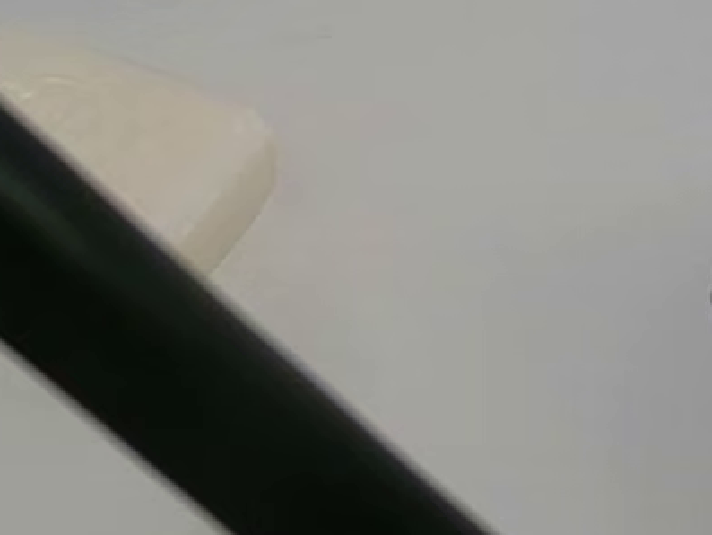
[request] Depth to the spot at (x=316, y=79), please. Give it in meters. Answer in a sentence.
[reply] The camera is separated from the spot at (x=316, y=79) by 0.305m.
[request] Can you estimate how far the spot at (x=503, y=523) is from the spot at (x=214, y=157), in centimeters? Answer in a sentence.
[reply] The 3D distance between the spot at (x=214, y=157) and the spot at (x=503, y=523) comes to 9.5cm.
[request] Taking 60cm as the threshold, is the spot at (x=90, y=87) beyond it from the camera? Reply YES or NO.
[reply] NO
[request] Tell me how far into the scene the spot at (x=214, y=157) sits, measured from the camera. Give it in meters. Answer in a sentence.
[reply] In camera coordinates, the spot at (x=214, y=157) has a depth of 0.244m.
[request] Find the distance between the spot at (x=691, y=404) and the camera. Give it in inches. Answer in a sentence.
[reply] The spot at (x=691, y=404) appears at a camera distance of 9.3in.
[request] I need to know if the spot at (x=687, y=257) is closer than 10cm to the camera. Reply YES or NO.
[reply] NO
